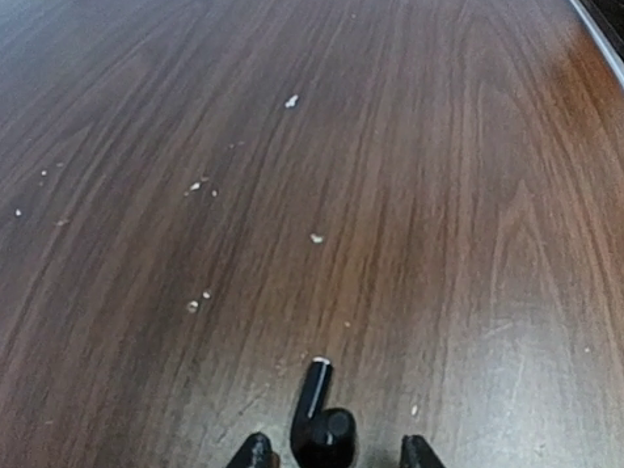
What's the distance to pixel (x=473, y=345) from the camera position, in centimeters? about 11.6 centimeters
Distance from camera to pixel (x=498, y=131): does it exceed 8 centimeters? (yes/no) yes
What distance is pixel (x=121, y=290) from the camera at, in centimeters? about 12.8 centimeters
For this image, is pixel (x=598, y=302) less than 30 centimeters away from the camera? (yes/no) yes
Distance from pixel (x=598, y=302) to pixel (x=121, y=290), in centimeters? about 15.3 centimeters
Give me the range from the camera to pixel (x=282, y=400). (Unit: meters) about 0.108 meters
